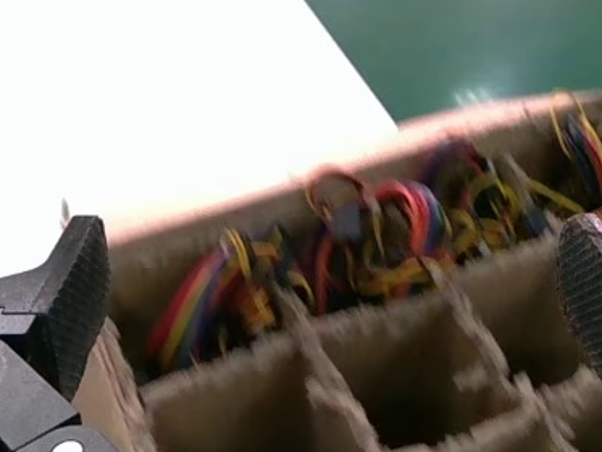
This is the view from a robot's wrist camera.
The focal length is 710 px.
- What distance separates pixel (415, 381) from the camera?
[A] 45.5 centimetres
[B] 79.9 centimetres
[C] 140.3 centimetres
- [A]
- What's the depth of pixel (496, 376) in this frame?
[A] 11.2 centimetres
[B] 6.0 centimetres
[C] 38.8 centimetres
[D] 20.8 centimetres
- [C]
- distance from camera to pixel (512, 39)?
[A] 212.4 centimetres
[B] 900.0 centimetres
[C] 437.2 centimetres
- [A]
- Tell me if pixel (84, 233) is farther away than pixel (401, 44).
[A] No
[B] Yes
- [A]
- Is pixel (105, 197) further away from the camera than pixel (0, 415)?
[A] Yes
[B] No
- [A]
